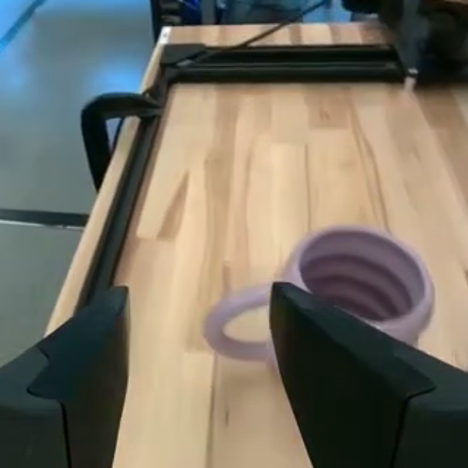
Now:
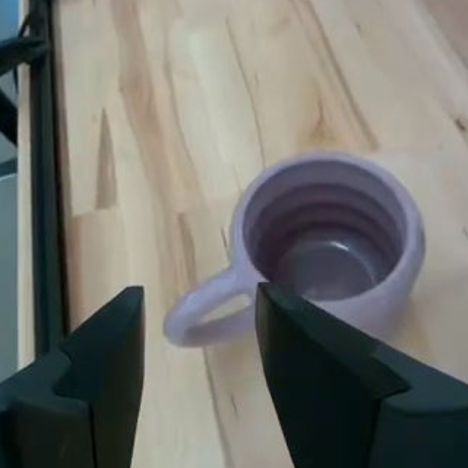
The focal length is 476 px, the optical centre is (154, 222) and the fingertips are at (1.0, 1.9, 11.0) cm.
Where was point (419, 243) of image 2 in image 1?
[427, 311]
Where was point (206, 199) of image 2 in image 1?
[251, 262]
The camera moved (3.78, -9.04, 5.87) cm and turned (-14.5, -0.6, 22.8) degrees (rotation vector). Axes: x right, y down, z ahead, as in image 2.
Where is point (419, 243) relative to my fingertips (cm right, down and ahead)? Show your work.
Match in image 1: (427, 311)
Lens distortion: small
With the camera's turn undone = (427, 311) rotated by (14.5, 0.6, -22.8) degrees = (427, 77)
Parallax in y = 77 - 243 = -166 px
Pixels from centre = 77 - 222 = -145 px
Depth = (focal length × move down - pixels from centre × move ahead) / parallax = (476 × (-9.04) - (-145) × 5.87) / (-166) = (-4303.04 - (-851.15)) / (-166) = -3451.89 / (-166) = 20.8 cm
Right of the camera = (x - centre x) × depth / focal length = (419 - 154) × 20.8 / 476 = 11.6 cm
Down from the camera = (y - centre y) × depth / focal length = (243 - 222) × 20.8 / 476 = 0.9 cm
From the fingertips = (right, down, depth) - fingertips = (11.6, 0.9, 20.8) - (1.0, 1.9, 11.0) = (10.6, -1.0, 9.8) cm
Would the fingertips close on that exact spot? no
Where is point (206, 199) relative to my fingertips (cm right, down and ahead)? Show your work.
Match in image 1: (251, 262)
Lens distortion: small
With the camera's turn undone = (251, 262) rotated by (14.5, 0.6, -22.8) degrees = (242, 101)
Parallax in y = 101 - 199 = -98 px
Pixels from centre = 101 - 222 = -121 px
Depth = (focal length × move down - pixels from centre × move ahead) / parallax = (476 × (-9.04) - (-121) × 5.87) / (-98) = (-4303.04 - (-710.27)) / (-98) = -3592.77 / (-98) = 36.7 cm
Right of the camera = (x - centre x) × depth / focal length = (206 - 154) × 36.7 / 476 = 4.0 cm
Down from the camera = (y - centre y) × depth / focal length = (199 - 222) × 36.7 / 476 = -1.8 cm
From the fingertips = (right, down, depth) - fingertips = (4.0, -1.8, 36.7) - (1.0, 1.9, 11.0) = (3.0, -3.7, 25.7) cm
Would the fingertips close on that exact spot? no
